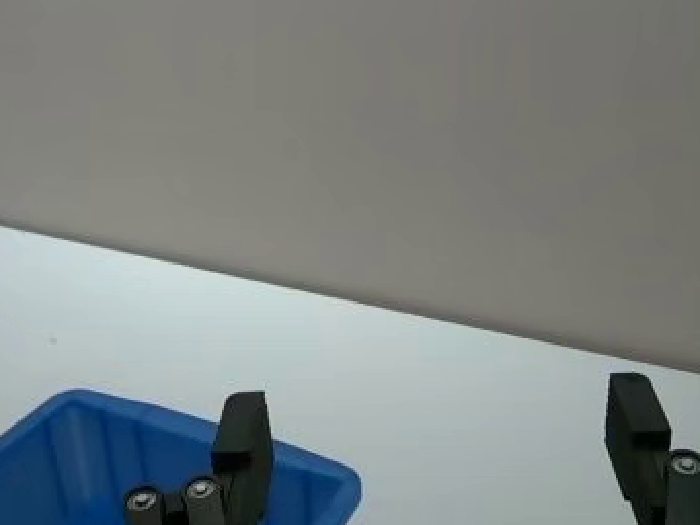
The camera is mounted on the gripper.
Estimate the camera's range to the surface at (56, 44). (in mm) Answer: The surface at (56, 44) sits 692 mm from the camera.
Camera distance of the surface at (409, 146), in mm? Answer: The distance from the camera to the surface at (409, 146) is 599 mm.
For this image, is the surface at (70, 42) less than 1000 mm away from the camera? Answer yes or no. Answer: yes
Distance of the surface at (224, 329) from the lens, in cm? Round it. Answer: The camera is separated from the surface at (224, 329) by 63 cm.
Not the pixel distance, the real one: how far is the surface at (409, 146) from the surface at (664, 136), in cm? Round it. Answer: The straight-line distance between the surface at (409, 146) and the surface at (664, 136) is 18 cm.
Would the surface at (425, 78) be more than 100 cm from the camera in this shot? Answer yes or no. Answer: no
